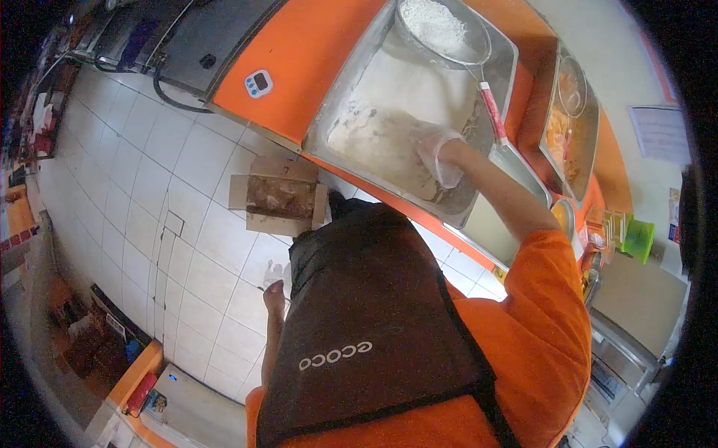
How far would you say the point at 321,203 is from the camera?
3.626 feet

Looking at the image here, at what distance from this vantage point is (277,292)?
662 millimetres

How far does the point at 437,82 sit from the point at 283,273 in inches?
30.21

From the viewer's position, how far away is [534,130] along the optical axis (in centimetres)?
52.7

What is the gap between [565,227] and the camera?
609mm

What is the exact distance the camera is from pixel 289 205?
1176 mm

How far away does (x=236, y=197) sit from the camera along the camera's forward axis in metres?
1.104

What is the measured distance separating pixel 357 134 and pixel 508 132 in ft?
1.499

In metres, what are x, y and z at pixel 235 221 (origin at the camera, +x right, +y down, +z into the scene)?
(-0.715, -0.011, 1.373)

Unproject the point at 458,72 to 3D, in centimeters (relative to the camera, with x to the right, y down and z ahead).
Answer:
(28.3, -37.9, 43.6)

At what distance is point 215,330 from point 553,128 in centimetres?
241.3

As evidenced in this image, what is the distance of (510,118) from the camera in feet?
1.652

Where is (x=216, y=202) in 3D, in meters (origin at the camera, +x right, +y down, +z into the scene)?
(-0.852, -0.133, 1.342)

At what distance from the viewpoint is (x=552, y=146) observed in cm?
49.3

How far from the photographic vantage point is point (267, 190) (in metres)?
1.137
